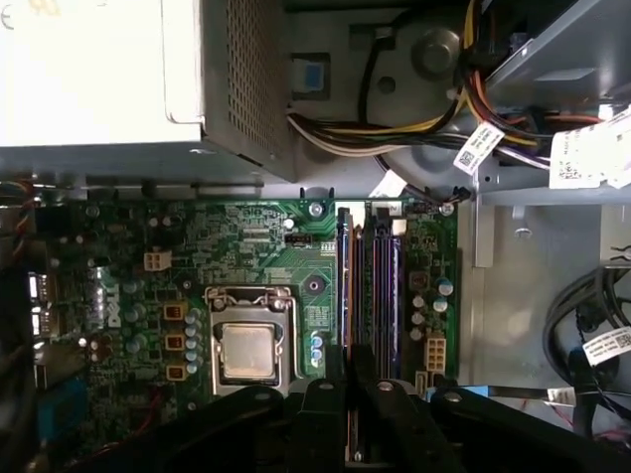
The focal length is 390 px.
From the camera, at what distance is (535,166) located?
0.662 ft

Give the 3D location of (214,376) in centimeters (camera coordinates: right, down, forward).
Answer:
(-6.0, 8.2, 22.9)

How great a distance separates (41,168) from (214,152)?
7.7cm

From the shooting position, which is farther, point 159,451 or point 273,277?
point 273,277

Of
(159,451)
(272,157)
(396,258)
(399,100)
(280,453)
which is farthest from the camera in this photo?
(399,100)

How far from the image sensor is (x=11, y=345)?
0.176 meters

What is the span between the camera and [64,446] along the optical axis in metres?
0.233

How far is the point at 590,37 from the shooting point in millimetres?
120

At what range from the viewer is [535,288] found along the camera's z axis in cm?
23.4

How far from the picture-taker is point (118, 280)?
0.234m

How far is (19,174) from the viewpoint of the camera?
0.504 feet

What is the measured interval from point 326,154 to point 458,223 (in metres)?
0.086

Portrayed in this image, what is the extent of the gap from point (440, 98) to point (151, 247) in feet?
0.617

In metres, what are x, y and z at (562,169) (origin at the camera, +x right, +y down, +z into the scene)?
(0.076, -0.021, 0.119)

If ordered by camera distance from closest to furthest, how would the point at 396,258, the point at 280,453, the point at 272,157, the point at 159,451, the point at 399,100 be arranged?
the point at 159,451 → the point at 280,453 → the point at 272,157 → the point at 396,258 → the point at 399,100

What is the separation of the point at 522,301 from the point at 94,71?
24.1 centimetres

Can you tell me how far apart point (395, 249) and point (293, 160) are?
7.6 cm

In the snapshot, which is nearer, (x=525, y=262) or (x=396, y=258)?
(x=396, y=258)

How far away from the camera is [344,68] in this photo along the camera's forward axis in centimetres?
22.5

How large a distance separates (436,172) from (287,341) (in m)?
0.130

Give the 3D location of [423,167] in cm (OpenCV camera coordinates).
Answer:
(6.3, -4.0, 22.7)

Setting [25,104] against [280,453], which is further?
[280,453]

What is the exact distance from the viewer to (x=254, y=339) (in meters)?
0.226
